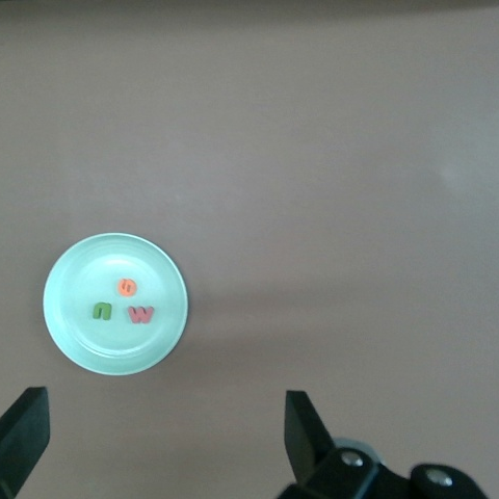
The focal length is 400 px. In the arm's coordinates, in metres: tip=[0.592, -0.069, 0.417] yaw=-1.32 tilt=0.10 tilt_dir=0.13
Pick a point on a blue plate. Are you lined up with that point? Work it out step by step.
Blue plate: pixel (114, 290)
Where the gripper would land: (183, 289)
Gap right in the image ~ -0.098 m
Gap up in the image ~ -0.002 m
Image right, in the arm's axes = (cos(yaw), sin(yaw)) = (cos(-1.32), sin(-1.32)) = (0.248, -0.969)
Image up, in the arm's axes = (-sin(yaw), cos(yaw)) = (0.969, 0.248)
Move = gap right * image right + gap up * image up = -0.098 * (0.248, -0.969) + (-0.002) * (0.969, 0.248) = (-0.026, 0.094) m
New position = tip + move = (0.592, -0.069) + (-0.026, 0.094) = (0.566, 0.025) m
Distance to move = sqrt((-0.026)**2 + 0.094**2) = 0.098 m
Lined up (within 0.02 m)? 0.098 >= 0.02, so no
